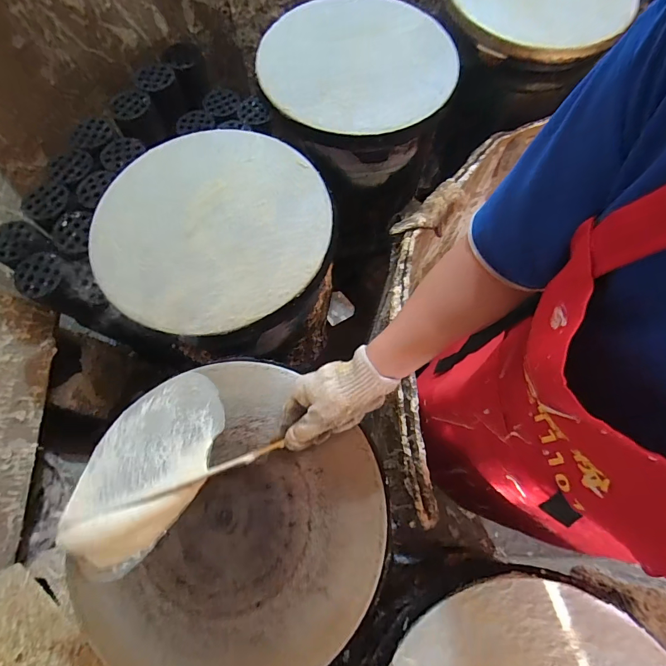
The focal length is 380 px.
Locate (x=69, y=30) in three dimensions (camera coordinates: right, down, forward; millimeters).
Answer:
(-702, -805, 1017)

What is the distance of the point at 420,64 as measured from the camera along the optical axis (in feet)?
2.400

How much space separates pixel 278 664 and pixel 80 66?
1497 millimetres

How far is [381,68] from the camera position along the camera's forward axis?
28.40 inches

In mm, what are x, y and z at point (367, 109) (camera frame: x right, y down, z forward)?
(64, -410, 699)

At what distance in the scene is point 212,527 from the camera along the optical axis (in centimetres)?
45.4

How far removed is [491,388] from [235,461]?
320mm

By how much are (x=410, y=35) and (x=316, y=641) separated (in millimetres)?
1009

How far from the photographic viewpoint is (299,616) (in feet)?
1.426

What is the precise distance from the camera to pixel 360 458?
0.497 metres

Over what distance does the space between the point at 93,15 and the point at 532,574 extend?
4.954 ft

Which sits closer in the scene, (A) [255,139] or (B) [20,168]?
(A) [255,139]

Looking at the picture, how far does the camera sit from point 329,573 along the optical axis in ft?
1.480

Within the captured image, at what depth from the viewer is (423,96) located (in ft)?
2.362

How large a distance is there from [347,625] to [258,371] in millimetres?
321

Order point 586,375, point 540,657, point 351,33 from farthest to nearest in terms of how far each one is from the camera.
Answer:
point 351,33 → point 540,657 → point 586,375

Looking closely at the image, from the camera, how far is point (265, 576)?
1.455 ft

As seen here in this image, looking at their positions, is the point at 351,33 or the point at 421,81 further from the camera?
the point at 351,33

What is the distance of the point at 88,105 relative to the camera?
1226 millimetres

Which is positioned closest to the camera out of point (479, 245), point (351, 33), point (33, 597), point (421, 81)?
point (479, 245)

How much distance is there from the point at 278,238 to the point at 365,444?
338mm

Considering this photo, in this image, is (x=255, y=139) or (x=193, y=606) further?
(x=255, y=139)

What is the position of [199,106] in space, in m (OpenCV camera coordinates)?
(-0.362, -0.616, 1.040)
